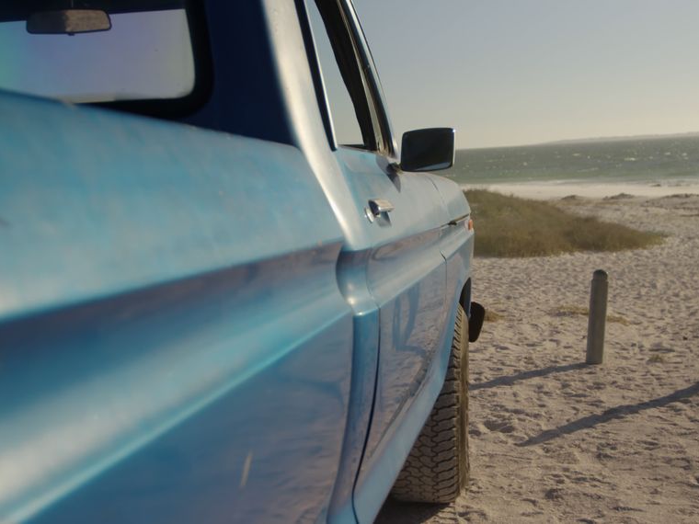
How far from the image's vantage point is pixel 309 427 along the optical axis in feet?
3.94

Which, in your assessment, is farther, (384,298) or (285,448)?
(384,298)

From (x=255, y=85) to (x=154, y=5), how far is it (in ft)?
1.30

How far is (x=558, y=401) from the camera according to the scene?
5.90 metres

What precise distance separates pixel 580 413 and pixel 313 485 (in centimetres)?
471

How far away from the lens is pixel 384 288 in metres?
1.73

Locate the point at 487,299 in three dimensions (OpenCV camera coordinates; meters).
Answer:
(2.10, 0.57, 11.30)

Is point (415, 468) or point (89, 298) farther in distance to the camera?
point (415, 468)

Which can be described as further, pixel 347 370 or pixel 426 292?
pixel 426 292

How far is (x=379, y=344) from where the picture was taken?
1610 mm

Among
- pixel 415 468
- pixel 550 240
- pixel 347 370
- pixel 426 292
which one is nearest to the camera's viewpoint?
pixel 347 370

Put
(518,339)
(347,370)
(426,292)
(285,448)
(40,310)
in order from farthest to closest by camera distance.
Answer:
(518,339), (426,292), (347,370), (285,448), (40,310)

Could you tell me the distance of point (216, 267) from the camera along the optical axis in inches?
36.4

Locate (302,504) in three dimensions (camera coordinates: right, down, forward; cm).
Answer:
(-8, 39, 121)

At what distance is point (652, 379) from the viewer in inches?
257

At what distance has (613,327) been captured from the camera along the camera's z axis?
9111 mm

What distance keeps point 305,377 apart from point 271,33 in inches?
28.7

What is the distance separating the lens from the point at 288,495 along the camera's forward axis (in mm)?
1145

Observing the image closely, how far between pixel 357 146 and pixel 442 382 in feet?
3.61

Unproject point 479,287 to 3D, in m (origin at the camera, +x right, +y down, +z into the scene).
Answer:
(2.21, 0.43, 12.54)

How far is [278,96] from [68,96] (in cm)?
44

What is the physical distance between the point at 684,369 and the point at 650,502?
343cm

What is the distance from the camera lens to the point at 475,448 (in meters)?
4.86
